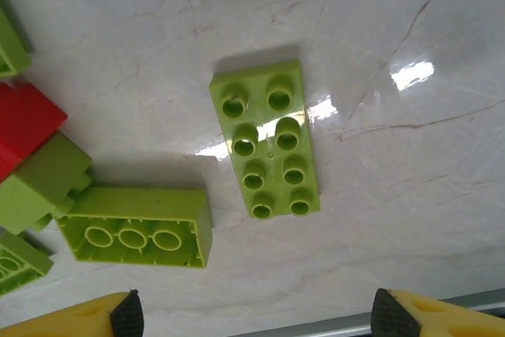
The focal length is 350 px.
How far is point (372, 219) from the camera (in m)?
0.16
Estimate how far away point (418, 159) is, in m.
0.14
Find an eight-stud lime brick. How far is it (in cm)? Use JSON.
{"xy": [264, 138], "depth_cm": 13.1}
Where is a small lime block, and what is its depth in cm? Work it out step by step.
Position in the image: (35, 183)
Opposite edges: (2, 226), (84, 152)
Size in pixels = sqrt((84 - 2)^2 + (226 - 152)^2) = 110 px
True size ≈ 4.4 cm
Depth = focal length * true size / size in pixels = 350 * 4.4 / 110 = 14.0 cm
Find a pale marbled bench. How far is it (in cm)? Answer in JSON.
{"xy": [432, 186], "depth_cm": 14.7}
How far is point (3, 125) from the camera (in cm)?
12.0
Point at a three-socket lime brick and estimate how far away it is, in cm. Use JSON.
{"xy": [135, 228], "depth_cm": 15.1}
